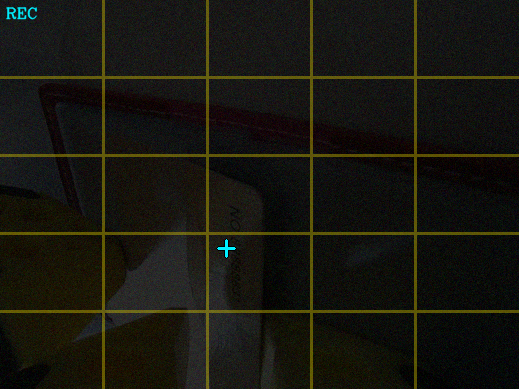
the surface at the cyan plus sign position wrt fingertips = right: 0 millimetres; up: 23 millimetres; back: 0 millimetres
